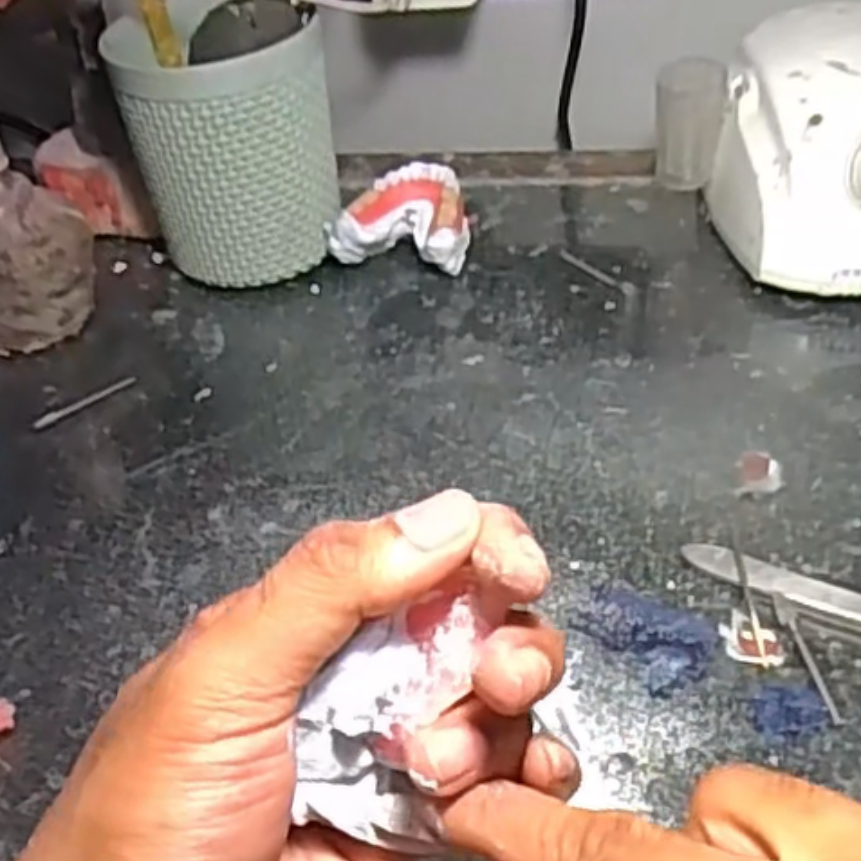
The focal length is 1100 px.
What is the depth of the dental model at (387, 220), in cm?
52.8
